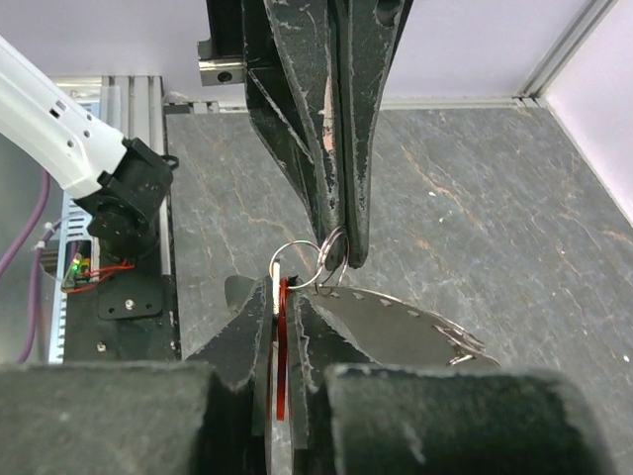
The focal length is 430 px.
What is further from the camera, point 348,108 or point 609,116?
point 609,116

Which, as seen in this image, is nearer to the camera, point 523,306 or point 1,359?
point 1,359

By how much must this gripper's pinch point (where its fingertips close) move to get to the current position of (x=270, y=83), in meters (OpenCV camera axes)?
(-0.005, -0.075, 0.010)

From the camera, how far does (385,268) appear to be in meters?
0.57

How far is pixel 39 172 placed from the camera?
0.53 metres

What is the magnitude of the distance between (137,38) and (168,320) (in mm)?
426

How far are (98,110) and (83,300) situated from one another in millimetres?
307

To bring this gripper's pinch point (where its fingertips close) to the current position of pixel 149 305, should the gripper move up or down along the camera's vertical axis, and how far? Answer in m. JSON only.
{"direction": "down", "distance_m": 0.059}

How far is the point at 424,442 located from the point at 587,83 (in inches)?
37.03

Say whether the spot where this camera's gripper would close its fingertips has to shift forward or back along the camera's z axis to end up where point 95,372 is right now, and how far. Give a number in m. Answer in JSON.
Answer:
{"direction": "back", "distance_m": 0.116}

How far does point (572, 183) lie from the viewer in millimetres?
732

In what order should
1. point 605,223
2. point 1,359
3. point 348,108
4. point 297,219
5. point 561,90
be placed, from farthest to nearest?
point 561,90
point 605,223
point 297,219
point 1,359
point 348,108

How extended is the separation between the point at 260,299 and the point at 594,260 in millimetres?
679

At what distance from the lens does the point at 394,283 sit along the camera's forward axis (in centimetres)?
55.9

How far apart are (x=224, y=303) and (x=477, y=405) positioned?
1.586 ft

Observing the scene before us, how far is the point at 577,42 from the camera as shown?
2.582ft

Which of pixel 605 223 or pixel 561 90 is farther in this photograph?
pixel 561 90

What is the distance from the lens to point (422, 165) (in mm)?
685

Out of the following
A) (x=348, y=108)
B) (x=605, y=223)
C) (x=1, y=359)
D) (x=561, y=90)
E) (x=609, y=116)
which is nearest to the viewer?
(x=348, y=108)

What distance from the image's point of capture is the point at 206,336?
47.1cm

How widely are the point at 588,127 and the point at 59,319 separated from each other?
0.89 meters

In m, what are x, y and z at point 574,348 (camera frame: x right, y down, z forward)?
(0.325, 0.141, 0.562)

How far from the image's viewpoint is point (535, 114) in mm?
817

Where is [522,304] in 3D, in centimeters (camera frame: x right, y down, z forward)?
(27.1, 8.8, 58.3)

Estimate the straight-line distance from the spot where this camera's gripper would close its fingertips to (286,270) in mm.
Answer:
381

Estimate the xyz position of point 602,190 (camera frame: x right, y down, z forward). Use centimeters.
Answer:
(47.3, -7.8, 74.0)

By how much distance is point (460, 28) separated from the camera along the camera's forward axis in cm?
73.1
